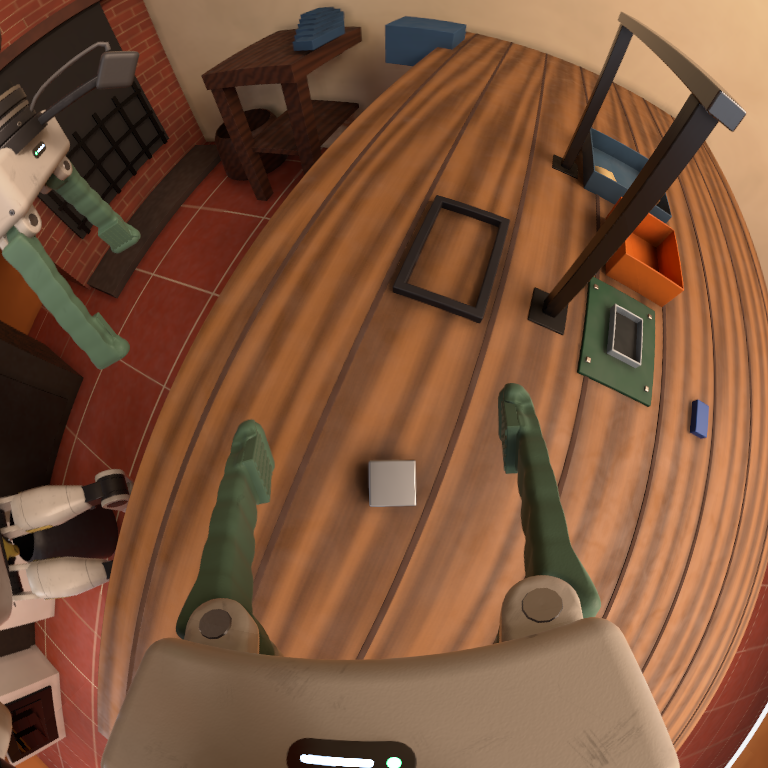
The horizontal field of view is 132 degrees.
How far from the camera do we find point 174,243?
1.468m

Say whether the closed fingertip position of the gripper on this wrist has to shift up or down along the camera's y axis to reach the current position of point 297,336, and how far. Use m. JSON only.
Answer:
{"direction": "up", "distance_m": 0.081}

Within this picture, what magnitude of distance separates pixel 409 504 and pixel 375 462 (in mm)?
53

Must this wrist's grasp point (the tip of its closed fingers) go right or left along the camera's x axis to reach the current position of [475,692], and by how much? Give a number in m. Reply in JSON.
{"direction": "right", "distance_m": 0.016}

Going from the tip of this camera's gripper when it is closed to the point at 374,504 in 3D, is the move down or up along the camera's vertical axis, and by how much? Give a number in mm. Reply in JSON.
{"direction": "down", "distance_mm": 92}

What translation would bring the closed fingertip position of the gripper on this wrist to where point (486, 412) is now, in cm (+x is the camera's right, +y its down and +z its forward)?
(11.6, 0.8, 18.2)

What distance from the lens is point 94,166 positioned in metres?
1.014

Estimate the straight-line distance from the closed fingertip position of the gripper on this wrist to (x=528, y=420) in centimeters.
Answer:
7.6

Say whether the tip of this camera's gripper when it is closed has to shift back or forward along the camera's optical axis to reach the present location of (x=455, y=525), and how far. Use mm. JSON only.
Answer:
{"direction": "forward", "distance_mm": 150}

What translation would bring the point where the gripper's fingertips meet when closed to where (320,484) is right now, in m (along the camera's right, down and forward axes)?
(-0.066, 0.083, 0.165)

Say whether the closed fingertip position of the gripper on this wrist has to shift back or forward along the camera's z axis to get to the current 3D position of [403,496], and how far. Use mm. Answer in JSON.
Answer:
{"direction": "forward", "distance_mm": 132}

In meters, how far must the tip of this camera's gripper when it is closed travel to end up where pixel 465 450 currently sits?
0.200

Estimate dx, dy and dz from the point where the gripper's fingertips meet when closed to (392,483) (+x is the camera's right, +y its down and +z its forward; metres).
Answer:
(0.010, 0.072, 0.135)

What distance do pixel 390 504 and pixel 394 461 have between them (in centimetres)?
4.2

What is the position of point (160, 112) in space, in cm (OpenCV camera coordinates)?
(-140.4, -170.6, 124.7)

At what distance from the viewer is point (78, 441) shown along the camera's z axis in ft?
3.871

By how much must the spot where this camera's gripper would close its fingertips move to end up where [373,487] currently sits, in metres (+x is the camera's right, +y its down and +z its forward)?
(-0.009, 0.076, 0.135)

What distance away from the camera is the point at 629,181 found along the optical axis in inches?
18.68

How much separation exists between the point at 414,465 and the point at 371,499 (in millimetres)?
53

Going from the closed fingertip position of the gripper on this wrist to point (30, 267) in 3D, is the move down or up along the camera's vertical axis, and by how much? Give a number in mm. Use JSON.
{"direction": "up", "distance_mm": 94}
